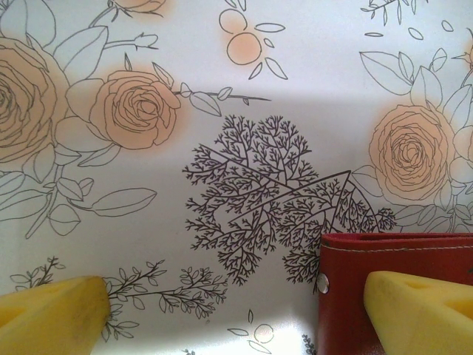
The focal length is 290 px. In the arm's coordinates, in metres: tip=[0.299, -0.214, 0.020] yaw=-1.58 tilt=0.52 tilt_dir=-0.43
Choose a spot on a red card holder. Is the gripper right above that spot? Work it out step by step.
Red card holder: pixel (440, 257)
Going straight down, the gripper lands at: (239, 275)
Offset right in the picture ≈ 0.068 m
Offset up in the picture ≈ 0.007 m
Picture right, in the arm's axes = (cos(yaw), sin(yaw)) = (cos(-1.58), sin(-1.58)) = (-0.009, -1.000)
Picture up, in the arm's axes = (-sin(yaw), cos(yaw)) = (1.000, -0.009)
Move = offset right · picture right + offset up · picture up = 0.068 · (-0.009, -1.000) + 0.007 · (1.000, -0.009) = (0.006, -0.068) m
Target = tip + move = (0.299, -0.214) + (0.006, -0.068) = (0.305, -0.282) m
Length of the move = √(0.006² + (-0.068)²) = 0.068 m
Lined up (within 0.02 m)? 0.068 ≥ 0.02, so no
